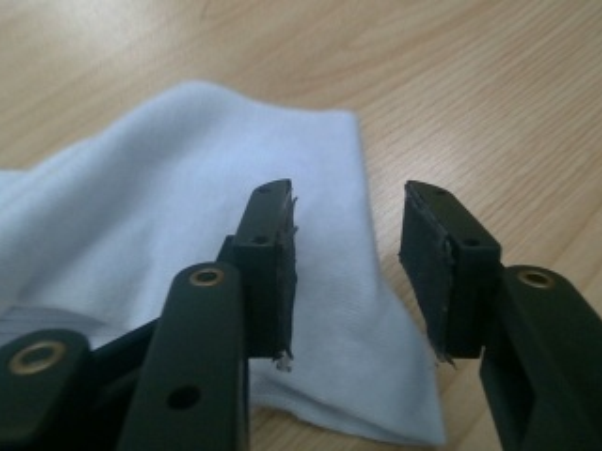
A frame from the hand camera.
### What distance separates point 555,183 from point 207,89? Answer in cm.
About 11.6 centimeters apart.

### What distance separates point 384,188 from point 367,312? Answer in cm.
About 4.3 centimeters apart.

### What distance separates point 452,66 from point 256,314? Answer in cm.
About 12.0 centimeters apart.

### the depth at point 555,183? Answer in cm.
12.8 centimeters from the camera.

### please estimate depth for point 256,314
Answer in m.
That's 0.079 meters.

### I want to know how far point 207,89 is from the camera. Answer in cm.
Point 207,89 sits about 13.1 centimeters away.

